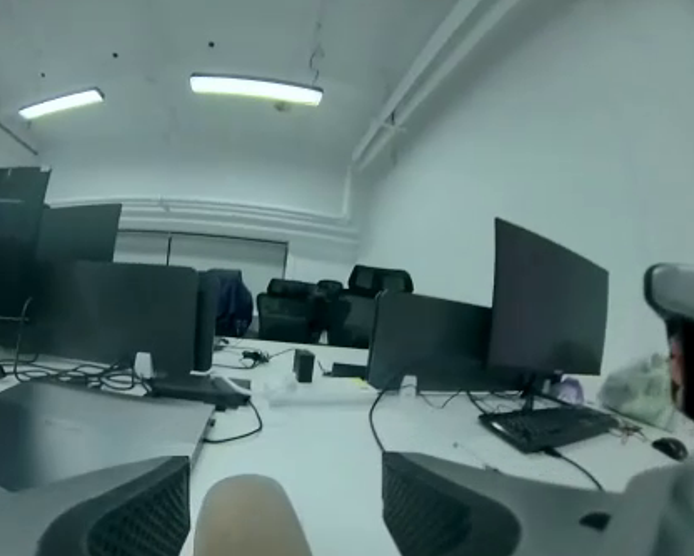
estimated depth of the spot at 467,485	5 cm
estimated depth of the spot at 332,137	319 cm
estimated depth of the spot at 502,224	62 cm
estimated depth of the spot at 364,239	342 cm
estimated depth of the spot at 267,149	314 cm
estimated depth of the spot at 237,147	303 cm
